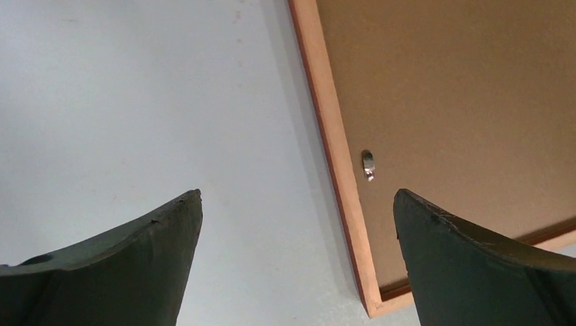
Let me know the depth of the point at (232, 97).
234 mm.
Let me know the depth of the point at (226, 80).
230 mm.
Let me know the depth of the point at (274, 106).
240 mm.
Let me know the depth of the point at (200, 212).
150 mm.
